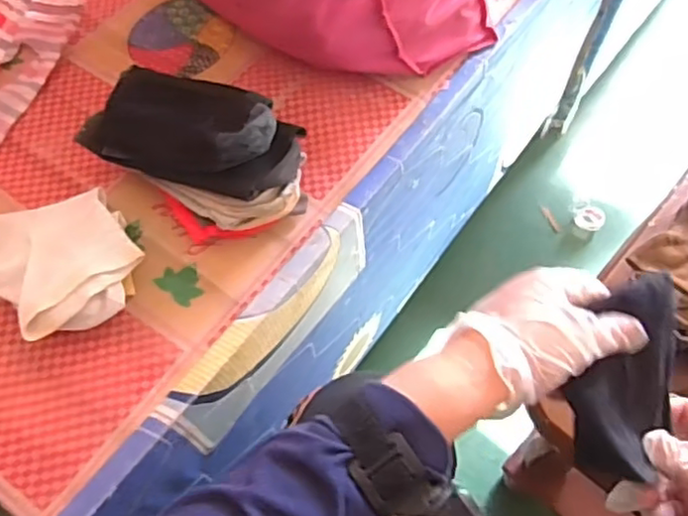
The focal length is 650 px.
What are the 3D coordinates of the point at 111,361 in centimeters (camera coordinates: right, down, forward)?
(-17.9, 8.0, 50.4)

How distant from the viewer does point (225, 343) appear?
1.661 ft

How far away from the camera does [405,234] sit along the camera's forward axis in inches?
28.33

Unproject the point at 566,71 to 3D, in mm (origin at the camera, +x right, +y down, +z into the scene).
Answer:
(370, -309, 1089)

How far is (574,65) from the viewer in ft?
3.58

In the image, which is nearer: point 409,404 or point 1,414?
point 409,404

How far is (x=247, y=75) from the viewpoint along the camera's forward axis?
2.076 ft

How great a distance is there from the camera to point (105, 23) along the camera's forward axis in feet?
2.24

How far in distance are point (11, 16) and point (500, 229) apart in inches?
29.94

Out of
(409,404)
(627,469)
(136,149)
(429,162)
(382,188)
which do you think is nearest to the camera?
(409,404)

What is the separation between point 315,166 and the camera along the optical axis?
0.59m

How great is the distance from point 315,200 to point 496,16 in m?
0.30

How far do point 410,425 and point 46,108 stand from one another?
18.64 inches

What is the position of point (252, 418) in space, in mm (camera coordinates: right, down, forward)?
(-84, 147, 603)

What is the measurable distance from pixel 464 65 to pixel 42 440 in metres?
0.50

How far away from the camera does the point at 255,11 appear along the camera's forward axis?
0.57 m

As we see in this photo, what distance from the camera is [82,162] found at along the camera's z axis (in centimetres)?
59.5

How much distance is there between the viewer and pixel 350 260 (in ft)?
2.01

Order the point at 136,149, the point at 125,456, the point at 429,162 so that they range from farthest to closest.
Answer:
the point at 429,162, the point at 136,149, the point at 125,456

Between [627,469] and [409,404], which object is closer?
[409,404]

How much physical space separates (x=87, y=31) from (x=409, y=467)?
0.56 meters

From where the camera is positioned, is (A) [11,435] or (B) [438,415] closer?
(B) [438,415]

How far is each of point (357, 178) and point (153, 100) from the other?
18.4 centimetres
